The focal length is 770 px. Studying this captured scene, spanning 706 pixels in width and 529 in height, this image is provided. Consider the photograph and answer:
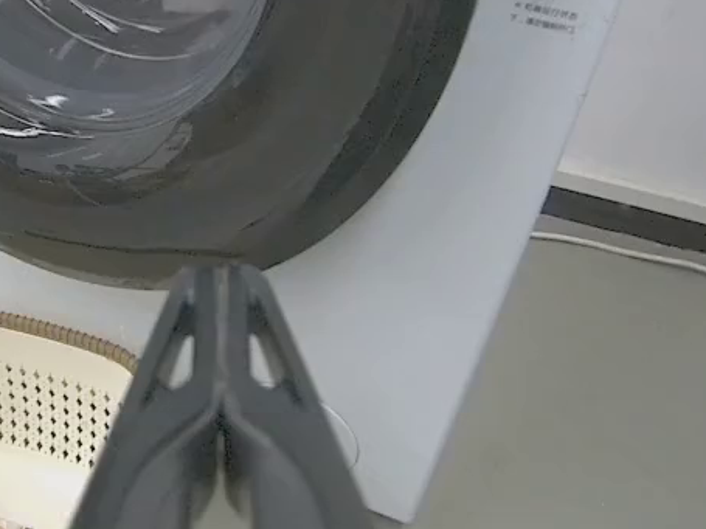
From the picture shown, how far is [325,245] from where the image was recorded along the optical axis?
48.9cm

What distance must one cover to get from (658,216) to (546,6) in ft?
2.352

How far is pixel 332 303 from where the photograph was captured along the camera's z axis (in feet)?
1.696

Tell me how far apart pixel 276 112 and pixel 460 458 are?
0.465 meters

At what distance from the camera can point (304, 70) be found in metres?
0.368

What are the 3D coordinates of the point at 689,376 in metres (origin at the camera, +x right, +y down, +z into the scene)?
(0.347, 0.117, 0.884)

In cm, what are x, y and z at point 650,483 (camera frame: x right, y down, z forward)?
(26.7, 20.0, 76.5)

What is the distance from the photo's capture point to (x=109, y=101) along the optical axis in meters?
0.472

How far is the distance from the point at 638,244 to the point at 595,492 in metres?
0.400

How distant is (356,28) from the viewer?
345 mm

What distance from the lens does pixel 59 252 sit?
0.487 meters

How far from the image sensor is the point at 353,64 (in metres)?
0.353

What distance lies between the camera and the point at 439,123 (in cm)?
41.8

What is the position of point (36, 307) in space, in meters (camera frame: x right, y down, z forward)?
(-0.267, 0.037, 0.610)

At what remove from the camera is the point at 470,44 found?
38.9 centimetres

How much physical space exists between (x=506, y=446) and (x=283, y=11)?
532 millimetres

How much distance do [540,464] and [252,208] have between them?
0.467 m

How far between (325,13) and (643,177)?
2.456ft
